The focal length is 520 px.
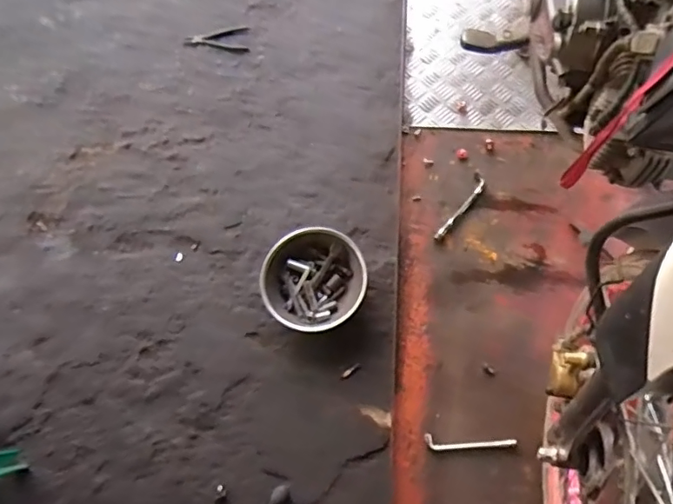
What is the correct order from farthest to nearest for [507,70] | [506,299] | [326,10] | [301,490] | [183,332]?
[326,10], [183,332], [301,490], [507,70], [506,299]

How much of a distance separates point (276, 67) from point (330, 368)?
949 millimetres

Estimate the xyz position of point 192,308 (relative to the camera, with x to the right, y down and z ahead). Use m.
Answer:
(-0.380, 0.150, 1.421)

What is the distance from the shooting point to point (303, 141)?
155.6 centimetres

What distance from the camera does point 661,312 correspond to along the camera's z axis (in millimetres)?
399

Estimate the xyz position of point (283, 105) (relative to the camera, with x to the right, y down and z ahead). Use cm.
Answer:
(-16.0, -44.3, 158.0)

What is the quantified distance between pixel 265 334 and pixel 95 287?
0.440 m

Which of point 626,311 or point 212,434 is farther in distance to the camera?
point 212,434

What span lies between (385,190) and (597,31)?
857mm

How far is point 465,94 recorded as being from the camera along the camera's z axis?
108.5 centimetres

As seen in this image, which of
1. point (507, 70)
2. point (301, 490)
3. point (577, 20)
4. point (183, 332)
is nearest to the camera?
point (577, 20)

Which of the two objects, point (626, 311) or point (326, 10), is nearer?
point (626, 311)

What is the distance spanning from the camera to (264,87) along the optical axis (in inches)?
63.86

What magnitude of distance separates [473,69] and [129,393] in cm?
112.4

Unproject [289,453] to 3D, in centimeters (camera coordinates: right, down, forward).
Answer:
(-11.4, 49.3, 130.5)

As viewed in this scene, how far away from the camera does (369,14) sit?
5.520ft

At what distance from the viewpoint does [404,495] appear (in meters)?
0.880

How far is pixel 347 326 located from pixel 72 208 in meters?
0.846

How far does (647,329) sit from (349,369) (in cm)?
96.7

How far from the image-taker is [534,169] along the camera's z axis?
1.022 m

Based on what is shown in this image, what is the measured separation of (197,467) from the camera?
4.376 ft

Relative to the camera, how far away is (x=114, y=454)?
130.5cm

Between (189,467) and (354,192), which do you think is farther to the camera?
(354,192)
